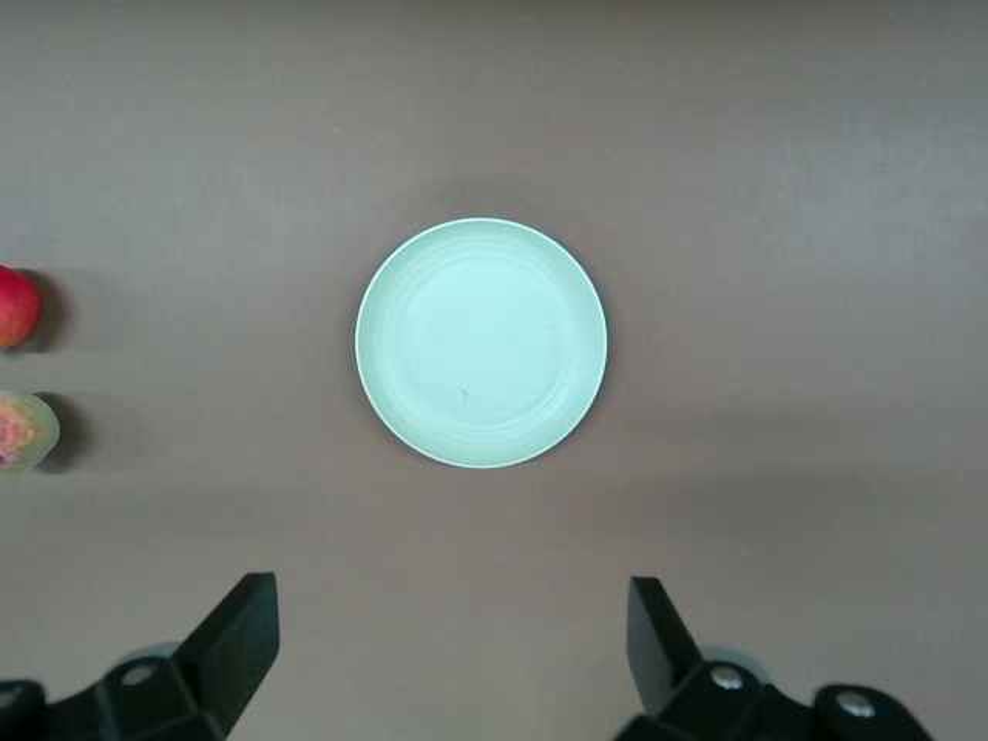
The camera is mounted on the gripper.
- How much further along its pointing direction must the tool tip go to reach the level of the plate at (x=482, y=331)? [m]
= 0.394
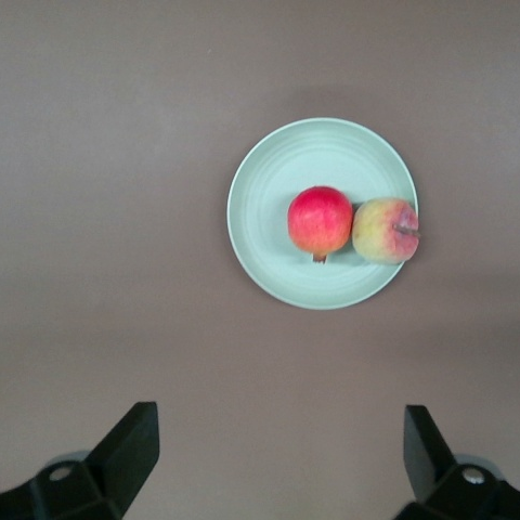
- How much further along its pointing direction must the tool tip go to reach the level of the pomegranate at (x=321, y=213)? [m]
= 0.300
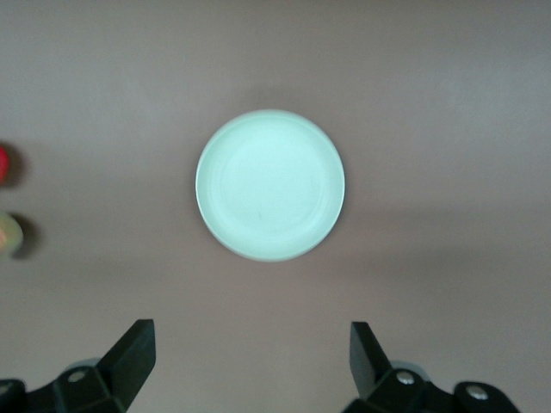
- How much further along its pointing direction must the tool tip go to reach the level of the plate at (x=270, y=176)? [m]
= 0.360
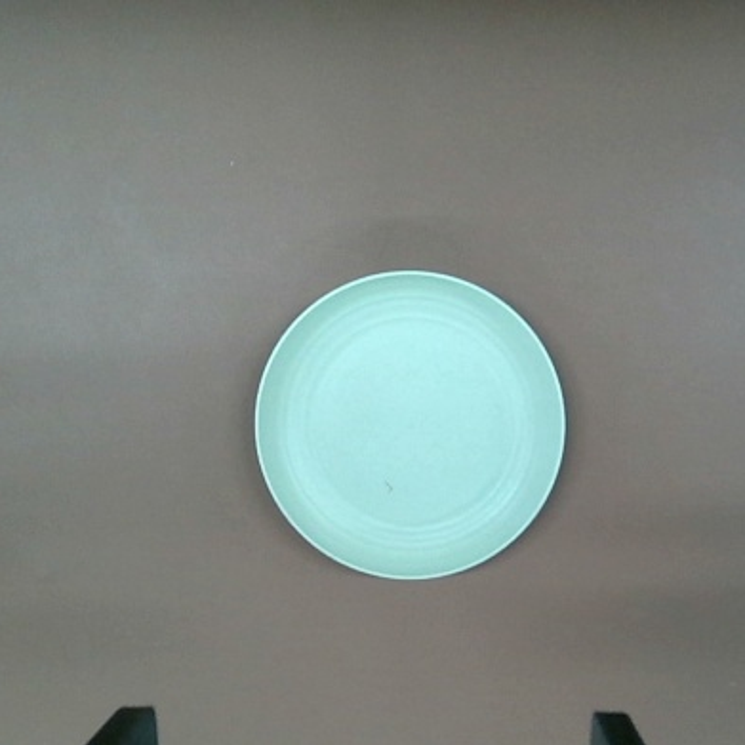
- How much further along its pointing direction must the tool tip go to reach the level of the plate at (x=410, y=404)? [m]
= 0.394
